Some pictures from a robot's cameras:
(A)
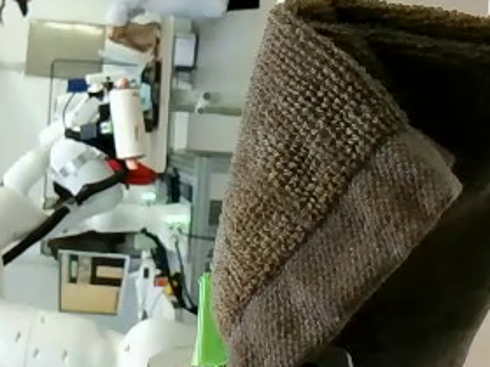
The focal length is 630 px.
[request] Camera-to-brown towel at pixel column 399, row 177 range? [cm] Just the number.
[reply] 9.2
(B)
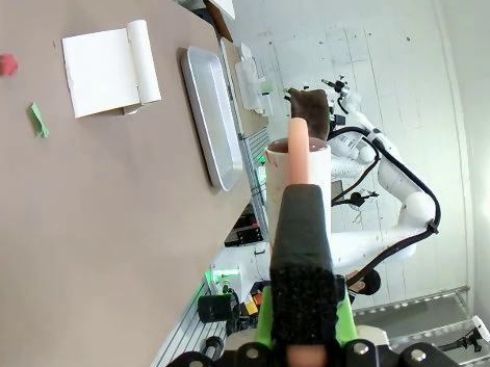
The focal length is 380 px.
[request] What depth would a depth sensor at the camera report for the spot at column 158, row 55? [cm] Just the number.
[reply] 70.8
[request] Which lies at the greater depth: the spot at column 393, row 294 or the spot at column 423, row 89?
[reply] spot at column 393, row 294
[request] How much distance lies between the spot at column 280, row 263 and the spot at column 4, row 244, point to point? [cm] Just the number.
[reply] 28.4
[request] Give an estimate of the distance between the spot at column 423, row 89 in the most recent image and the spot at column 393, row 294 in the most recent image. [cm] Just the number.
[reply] 238.5
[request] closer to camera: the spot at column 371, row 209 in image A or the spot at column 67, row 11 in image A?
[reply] spot at column 371, row 209 in image A
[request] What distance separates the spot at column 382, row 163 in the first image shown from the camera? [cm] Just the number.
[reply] 9.2
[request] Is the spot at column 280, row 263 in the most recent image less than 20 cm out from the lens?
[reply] yep
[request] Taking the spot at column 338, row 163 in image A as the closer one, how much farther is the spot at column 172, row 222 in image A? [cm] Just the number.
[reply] 236.2
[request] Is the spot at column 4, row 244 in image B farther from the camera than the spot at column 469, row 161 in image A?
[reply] yep
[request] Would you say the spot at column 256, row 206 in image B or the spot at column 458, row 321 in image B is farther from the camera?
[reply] spot at column 458, row 321 in image B
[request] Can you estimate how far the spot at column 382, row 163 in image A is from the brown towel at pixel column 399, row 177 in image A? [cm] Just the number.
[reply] 0.3
